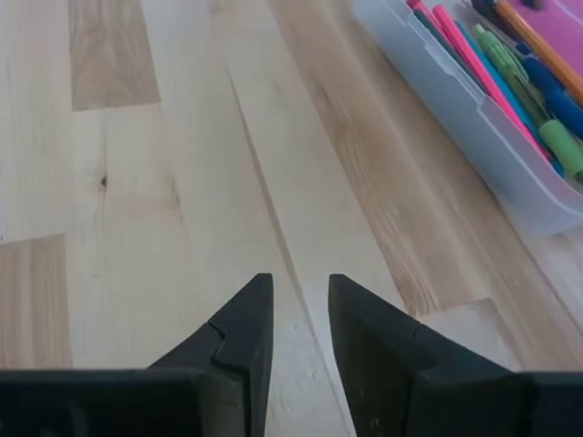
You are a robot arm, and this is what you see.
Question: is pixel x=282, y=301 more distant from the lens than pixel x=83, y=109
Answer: no

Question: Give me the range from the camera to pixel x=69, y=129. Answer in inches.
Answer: 7.7

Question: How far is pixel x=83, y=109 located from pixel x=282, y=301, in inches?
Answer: 5.8

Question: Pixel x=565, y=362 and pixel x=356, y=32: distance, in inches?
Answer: 9.2

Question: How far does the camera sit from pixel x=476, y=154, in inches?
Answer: 8.9

